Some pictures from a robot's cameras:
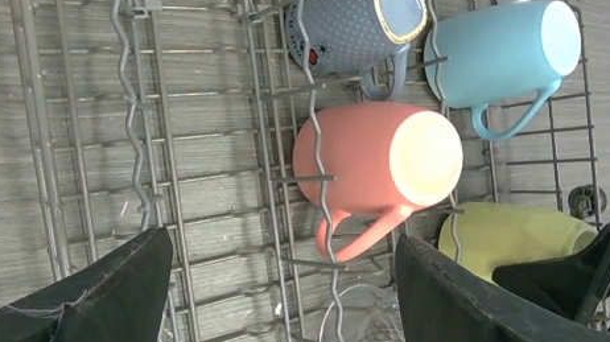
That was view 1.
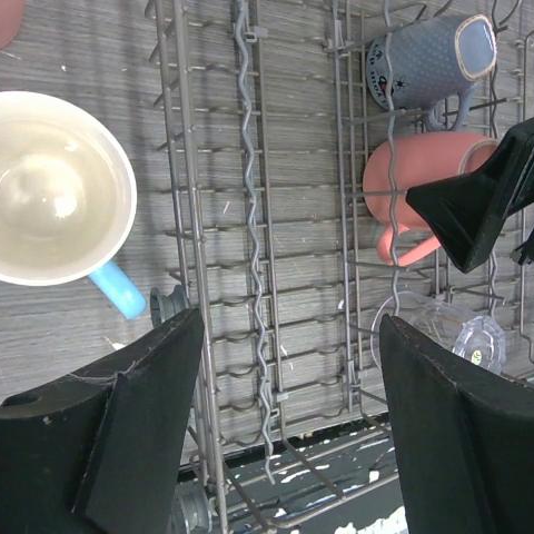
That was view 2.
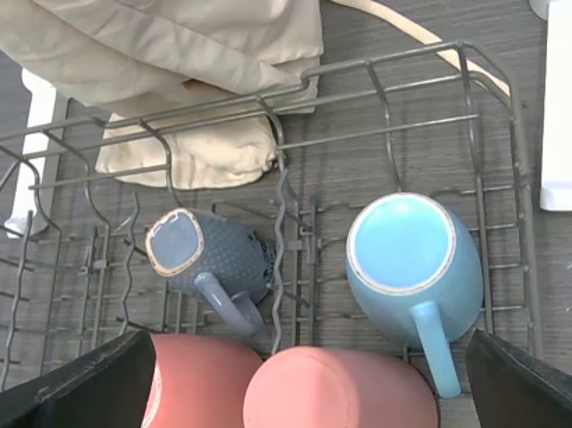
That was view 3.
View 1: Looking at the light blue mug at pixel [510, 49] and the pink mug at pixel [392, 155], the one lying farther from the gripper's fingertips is the light blue mug.
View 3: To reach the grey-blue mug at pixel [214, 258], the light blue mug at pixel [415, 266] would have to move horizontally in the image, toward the left.
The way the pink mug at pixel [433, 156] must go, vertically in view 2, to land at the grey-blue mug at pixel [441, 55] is up.
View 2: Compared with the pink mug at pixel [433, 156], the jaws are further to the left in the image.
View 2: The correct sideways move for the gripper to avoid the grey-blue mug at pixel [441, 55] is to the left.
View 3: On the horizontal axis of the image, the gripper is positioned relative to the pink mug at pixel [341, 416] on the left.
